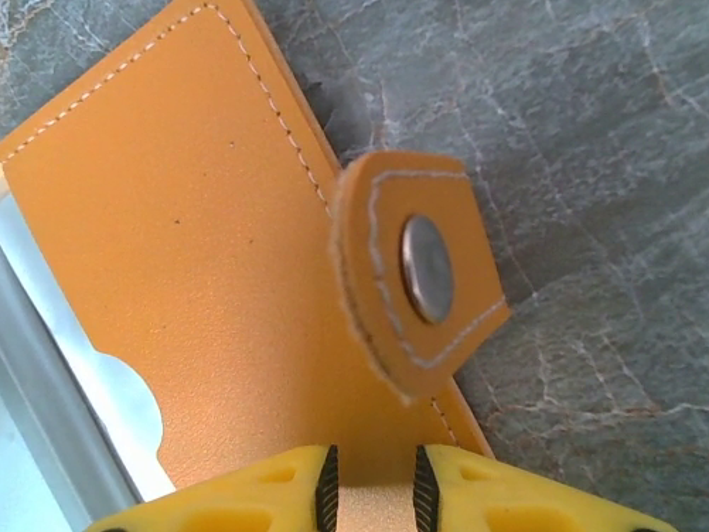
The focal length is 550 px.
In the real scene, the snap strap seen at (x=421, y=273) and the cover seen at (x=188, y=252) are separated by 1.7 inches, point to point.
In the real scene, the point at (x=146, y=214) and the point at (x=675, y=494) are separated by 3.7 inches, point to point.
In the real scene, the point at (x=245, y=510) and the point at (x=464, y=365) are separated by 1.6 inches, point to point.
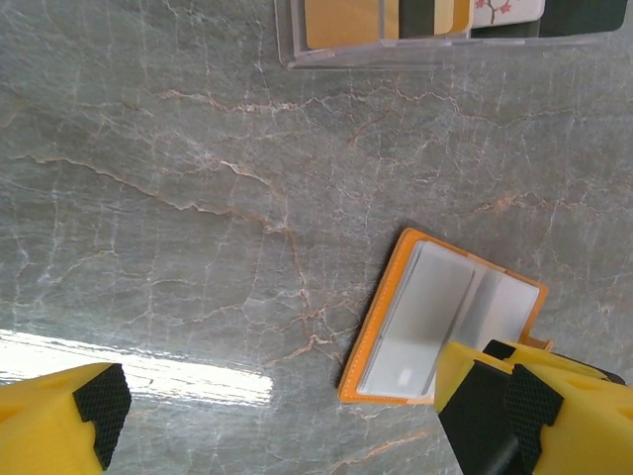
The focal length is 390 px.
In the real scene, the brown card seen at (x=341, y=20) and the point at (x=115, y=243) are separated by 4.9 inches, point to point.
In the real scene, the point at (x=511, y=433) and the point at (x=384, y=230) are separated by 4.4 inches, point to point.
In the real scene, the holder seen at (x=435, y=317) and the point at (x=588, y=66) are separated by 7.9 inches, point to point.
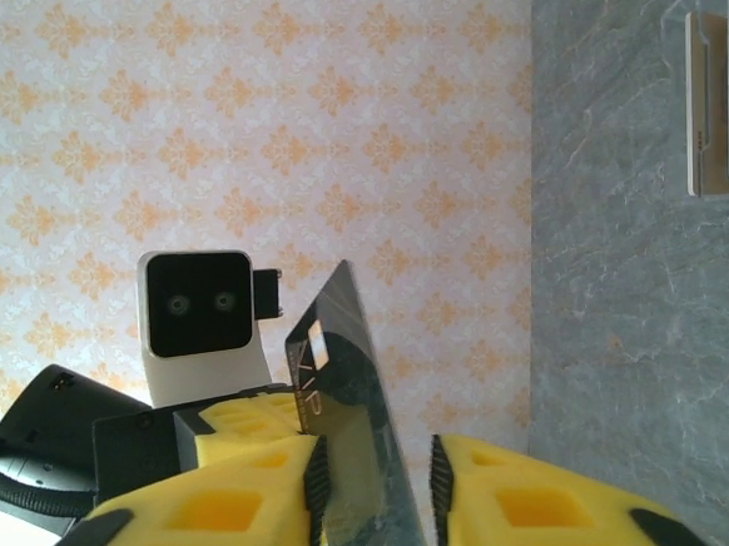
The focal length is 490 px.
In the real scene, the point at (x=688, y=244) and the point at (x=244, y=263) are separated by 10.9 inches, point to point.
In the real scene, the point at (x=279, y=154) and the point at (x=393, y=238) are separated by 6.9 inches, point to point.
In the real scene, the point at (x=273, y=408) and the point at (x=243, y=502) are separated by 4.1 inches, point to point.
